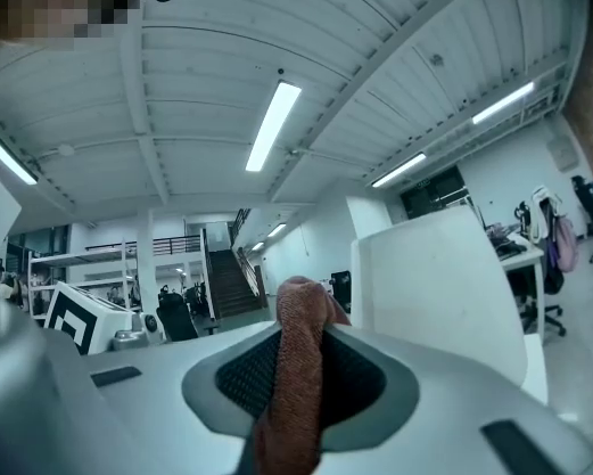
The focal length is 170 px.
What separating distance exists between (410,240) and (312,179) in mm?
3497

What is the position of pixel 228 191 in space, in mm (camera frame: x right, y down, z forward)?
(-1339, -893, 3202)

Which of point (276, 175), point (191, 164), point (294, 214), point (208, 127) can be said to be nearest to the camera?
point (208, 127)

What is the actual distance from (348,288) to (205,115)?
11.918ft

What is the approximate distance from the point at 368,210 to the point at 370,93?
7.848 feet

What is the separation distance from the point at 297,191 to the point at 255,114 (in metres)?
2.133

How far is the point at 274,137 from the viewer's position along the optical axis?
1632 mm

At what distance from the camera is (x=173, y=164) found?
6.873 feet

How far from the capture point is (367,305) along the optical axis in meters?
0.149

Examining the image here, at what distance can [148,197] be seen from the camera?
2496 millimetres

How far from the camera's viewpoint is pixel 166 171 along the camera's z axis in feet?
7.093

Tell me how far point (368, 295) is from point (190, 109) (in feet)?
7.334

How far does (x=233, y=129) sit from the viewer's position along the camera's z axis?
185.1 centimetres

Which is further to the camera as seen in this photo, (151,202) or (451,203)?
(451,203)

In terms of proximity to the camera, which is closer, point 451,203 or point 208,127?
point 208,127

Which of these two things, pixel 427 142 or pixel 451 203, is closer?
pixel 427 142

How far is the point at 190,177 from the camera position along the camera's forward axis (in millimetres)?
2471

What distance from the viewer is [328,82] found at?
4.778 ft

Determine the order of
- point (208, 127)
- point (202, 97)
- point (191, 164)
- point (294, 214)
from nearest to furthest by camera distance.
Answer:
1. point (202, 97)
2. point (208, 127)
3. point (191, 164)
4. point (294, 214)

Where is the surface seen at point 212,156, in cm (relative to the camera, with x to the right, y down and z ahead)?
(-120.9, -115.6, 220.7)

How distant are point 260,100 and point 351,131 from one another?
1.407 metres

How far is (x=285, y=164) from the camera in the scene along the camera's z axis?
9.171 ft

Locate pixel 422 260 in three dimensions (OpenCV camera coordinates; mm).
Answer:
(101, 18, 118)
